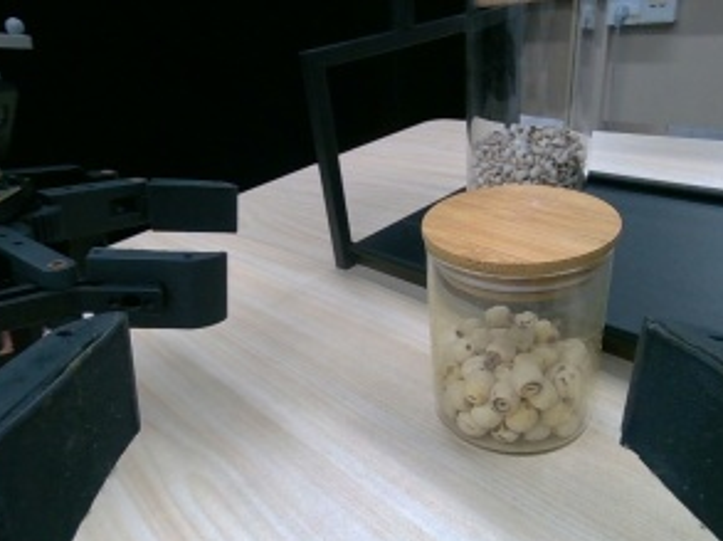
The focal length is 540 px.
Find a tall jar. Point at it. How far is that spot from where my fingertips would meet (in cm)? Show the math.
Where the fingertips would meet: at (370, 328), depth ≈ 11.2 cm
Tall jar: at (526, 124), depth ≈ 27.8 cm
Forward = object depth − fingertip depth = 27.8 − 11.2 = 16.6 cm
Right of the fingertips ≈ 9.5 cm
Down from the fingertips ≈ -9.6 cm
Distance = √(forward² + right² + down²) = √(16.6² + 9.5² + (-9.6)²) = 21.4 cm
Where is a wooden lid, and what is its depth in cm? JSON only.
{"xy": [521, 230], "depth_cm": 19.5}
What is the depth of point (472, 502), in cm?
19.1
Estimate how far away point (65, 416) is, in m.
0.07
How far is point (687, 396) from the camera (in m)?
0.08
